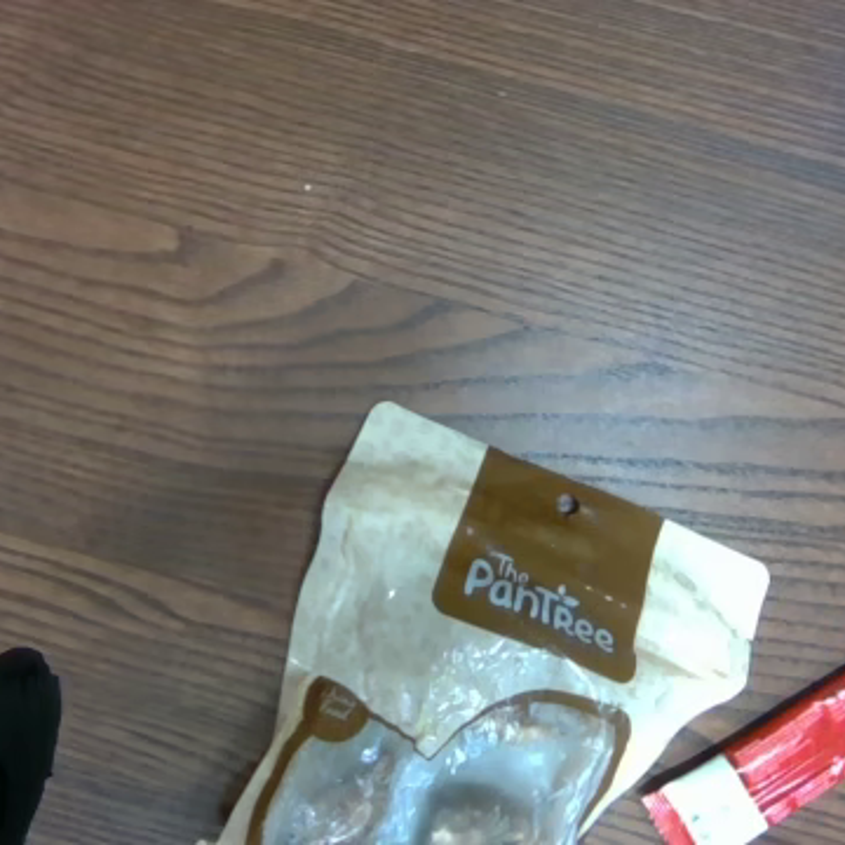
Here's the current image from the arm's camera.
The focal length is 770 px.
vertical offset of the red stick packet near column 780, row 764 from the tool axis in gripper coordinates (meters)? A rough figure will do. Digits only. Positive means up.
-0.15
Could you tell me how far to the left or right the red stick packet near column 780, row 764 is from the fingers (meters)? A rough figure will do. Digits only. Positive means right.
0.12
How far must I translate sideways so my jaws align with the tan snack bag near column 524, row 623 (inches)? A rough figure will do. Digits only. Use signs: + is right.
1
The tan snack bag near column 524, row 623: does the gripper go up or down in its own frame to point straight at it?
down
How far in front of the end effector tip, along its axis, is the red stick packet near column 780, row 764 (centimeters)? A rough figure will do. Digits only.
12
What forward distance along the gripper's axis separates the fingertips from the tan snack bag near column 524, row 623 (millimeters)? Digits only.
122
